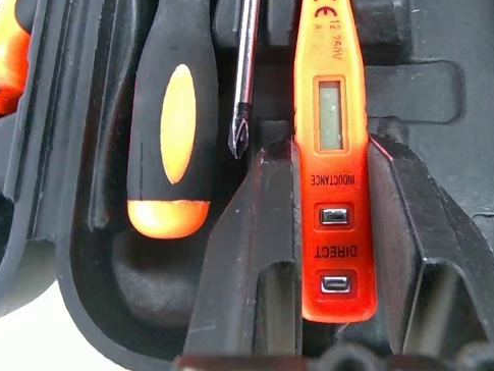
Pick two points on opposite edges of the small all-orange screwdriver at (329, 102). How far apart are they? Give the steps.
Real size ≈ 1.6 cm
Edges: (295, 103), (365, 101)
Size in the image = √((365 - 295)² + (103 - 101)²) = 70 px
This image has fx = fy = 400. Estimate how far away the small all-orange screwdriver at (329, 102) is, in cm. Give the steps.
Depth = focal length × real size / size in the image = 400 × 1.6 / 70 = 9.1 cm
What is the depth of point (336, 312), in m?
0.09
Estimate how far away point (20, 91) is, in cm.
11.6
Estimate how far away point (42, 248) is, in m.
0.10
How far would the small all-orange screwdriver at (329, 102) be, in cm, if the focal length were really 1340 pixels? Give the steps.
Depth = focal length × real size / size in the image = 1340 × 1.6 / 70 = 30.6 cm
